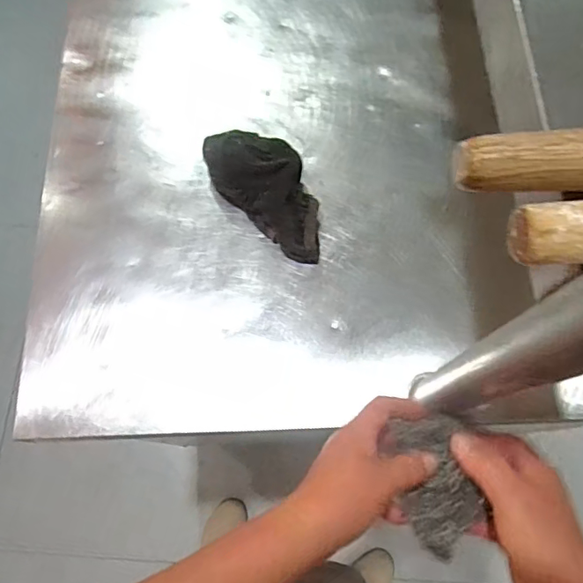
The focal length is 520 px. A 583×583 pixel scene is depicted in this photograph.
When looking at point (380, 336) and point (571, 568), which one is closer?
point (571, 568)

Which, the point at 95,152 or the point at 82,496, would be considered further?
the point at 82,496

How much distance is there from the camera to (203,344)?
0.514m

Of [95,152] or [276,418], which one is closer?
[276,418]

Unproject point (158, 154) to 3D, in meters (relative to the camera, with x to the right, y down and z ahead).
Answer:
(-0.144, -0.148, 0.567)

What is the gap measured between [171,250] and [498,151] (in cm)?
39.9

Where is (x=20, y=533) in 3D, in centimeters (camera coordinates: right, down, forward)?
(-59.8, 53.4, 115.9)

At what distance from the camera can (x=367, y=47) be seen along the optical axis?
0.600m

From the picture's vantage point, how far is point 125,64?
589 millimetres

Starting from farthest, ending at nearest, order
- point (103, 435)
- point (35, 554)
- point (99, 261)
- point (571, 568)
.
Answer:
1. point (35, 554)
2. point (99, 261)
3. point (103, 435)
4. point (571, 568)

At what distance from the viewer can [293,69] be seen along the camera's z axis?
59.6 centimetres

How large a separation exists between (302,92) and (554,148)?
0.435 m

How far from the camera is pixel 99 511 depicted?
116.6 cm

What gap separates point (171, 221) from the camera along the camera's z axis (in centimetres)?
55.2

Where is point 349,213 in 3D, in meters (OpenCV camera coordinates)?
(0.060, -0.081, 0.548)

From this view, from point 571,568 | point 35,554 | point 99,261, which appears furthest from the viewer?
point 35,554

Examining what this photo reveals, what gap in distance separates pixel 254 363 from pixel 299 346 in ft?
0.153

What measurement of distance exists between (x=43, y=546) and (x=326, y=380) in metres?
0.994

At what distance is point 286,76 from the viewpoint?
595 millimetres

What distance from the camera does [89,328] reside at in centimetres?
51.8

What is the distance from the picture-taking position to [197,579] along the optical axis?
0.316 meters

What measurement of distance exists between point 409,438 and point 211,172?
0.322 metres

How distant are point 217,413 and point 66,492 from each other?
86.0 cm
